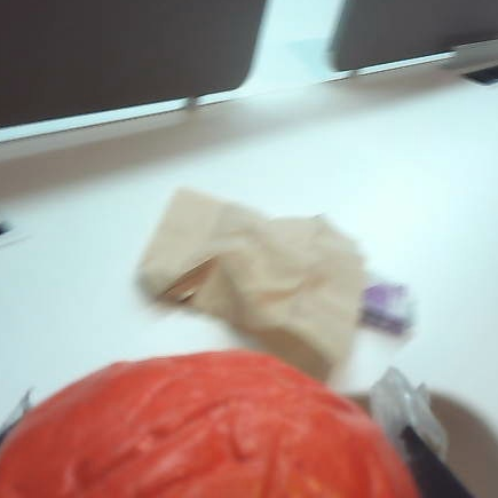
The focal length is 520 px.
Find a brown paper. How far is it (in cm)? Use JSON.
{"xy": [285, 277], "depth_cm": 43.2}
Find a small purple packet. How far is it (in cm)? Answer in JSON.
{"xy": [387, 302], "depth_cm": 45.2}
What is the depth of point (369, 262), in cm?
51.4
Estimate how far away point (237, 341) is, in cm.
39.3
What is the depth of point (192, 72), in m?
0.66
